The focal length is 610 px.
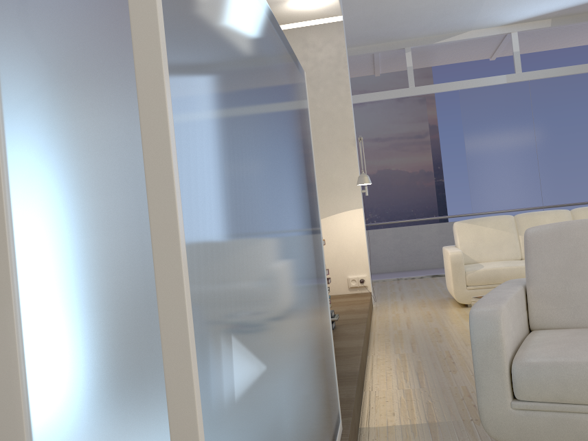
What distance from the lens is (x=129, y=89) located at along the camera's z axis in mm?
739

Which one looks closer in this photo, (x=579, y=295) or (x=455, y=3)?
(x=579, y=295)

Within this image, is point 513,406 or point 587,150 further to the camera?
point 587,150

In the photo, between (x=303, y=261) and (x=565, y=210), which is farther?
(x=565, y=210)

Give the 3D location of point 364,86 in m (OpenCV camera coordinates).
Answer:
(1.80, -3.42, 15.57)

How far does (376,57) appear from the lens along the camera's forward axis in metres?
9.58

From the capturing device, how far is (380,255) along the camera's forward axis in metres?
10.4

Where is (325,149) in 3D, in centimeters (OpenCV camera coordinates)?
(35, -79, 677)

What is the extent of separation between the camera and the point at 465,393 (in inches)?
127

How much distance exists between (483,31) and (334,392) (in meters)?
8.02

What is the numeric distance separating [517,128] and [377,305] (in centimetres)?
394

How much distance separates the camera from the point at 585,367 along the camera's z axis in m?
2.22

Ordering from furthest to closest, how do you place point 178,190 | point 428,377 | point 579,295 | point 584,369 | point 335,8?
point 335,8
point 428,377
point 579,295
point 584,369
point 178,190

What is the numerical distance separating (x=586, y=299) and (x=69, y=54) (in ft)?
8.46

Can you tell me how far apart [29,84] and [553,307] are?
102 inches

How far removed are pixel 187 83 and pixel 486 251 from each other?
6113 millimetres

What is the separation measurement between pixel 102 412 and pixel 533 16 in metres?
9.26

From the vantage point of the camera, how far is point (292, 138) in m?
1.83

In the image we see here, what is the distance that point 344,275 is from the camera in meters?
6.75

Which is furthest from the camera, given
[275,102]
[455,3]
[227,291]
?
[455,3]

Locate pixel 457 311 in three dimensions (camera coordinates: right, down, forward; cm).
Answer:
(156, 87, 585)

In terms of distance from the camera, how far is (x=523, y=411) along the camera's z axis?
2340mm

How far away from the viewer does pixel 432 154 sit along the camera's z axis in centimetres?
1667
